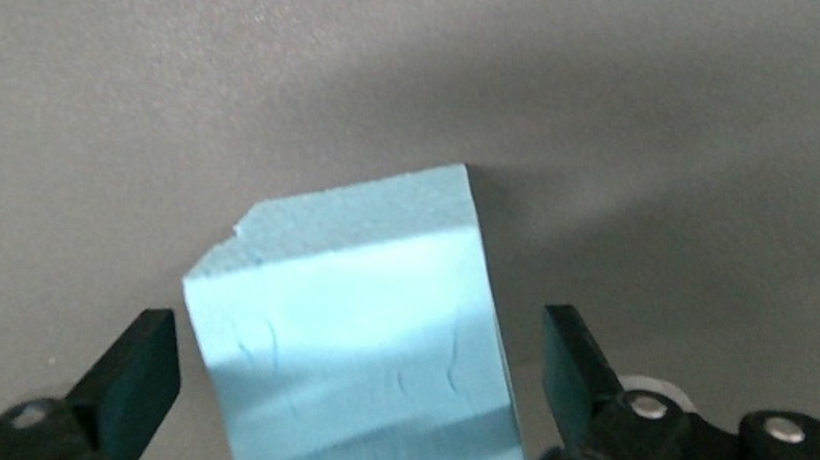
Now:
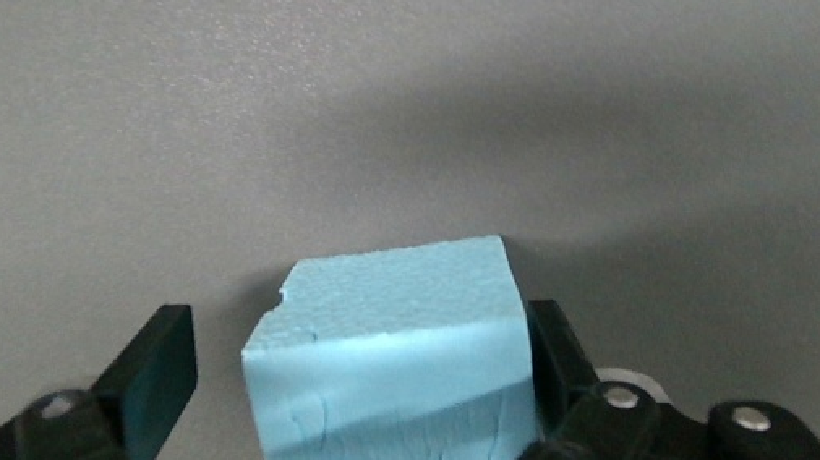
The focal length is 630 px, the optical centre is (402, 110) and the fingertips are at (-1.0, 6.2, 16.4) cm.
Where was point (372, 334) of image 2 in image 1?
[318, 253]
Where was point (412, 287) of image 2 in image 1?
[367, 212]
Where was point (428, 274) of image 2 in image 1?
[386, 200]
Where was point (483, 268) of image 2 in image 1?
[442, 190]
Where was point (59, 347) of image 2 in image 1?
[33, 351]
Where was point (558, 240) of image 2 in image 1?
[525, 165]
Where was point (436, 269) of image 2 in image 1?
[395, 196]
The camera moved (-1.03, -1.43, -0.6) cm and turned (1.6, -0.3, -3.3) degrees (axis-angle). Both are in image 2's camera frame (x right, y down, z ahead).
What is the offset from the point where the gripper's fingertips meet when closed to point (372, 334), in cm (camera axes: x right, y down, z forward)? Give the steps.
Match in image 1: (318, 253)
Lens distortion: small
Corrected for the turn = (318, 253) rotated by (-1.6, 0.3, 3.3) degrees = (312, 266)
Disparity in y = 266 - 334 = -68 px
Pixels from centre = 266 - 110 = 156 px
Depth = (focal length * move down - pixels from centre * move ahead) / disparity = (630 * (-1.43) - 156 * (-0.6)) / (-68) = (-900.9 - (-93.6)) / (-68) = -807.3 / (-68) = 11.9 cm
Right of the camera = (x - centre x) * depth / focal length = (372 - 402) * 11.9 / 630 = -0.6 cm
Down from the camera = (y - centre y) * depth / focal length = (334 - 110) * 11.9 / 630 = 4.2 cm
From the fingertips = (right, down, depth) - fingertips = (-0.6, 4.2, 11.9) - (-1.0, 6.2, 16.4) = (0.4, -2.0, -4.5) cm
Would the fingertips close on that exact spot? no
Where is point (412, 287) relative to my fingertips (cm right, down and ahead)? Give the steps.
Match in image 1: (367, 212)
Lens distortion: small
Corrected for the turn = (367, 212) rotated by (-1.6, 0.3, 3.3) degrees = (364, 228)
Disparity in y = 228 - 287 = -59 px
Pixels from centre = 228 - 110 = 118 px
Depth = (focal length * move down - pixels from centre * move ahead) / disparity = (630 * (-1.43) - 118 * (-0.6)) / (-59) = (-900.9 - (-70.8)) / (-59) = -830.1 / (-59) = 14.1 cm
Right of the camera = (x - centre x) * depth / focal length = (412 - 402) * 14.1 / 630 = 0.2 cm
Down from the camera = (y - centre y) * depth / focal length = (287 - 110) * 14.1 / 630 = 4.0 cm
From the fingertips = (right, down, depth) - fingertips = (0.2, 4.0, 14.1) - (-1.0, 6.2, 16.4) = (1.2, -2.2, -2.3) cm
Would the fingertips close on that exact spot? no
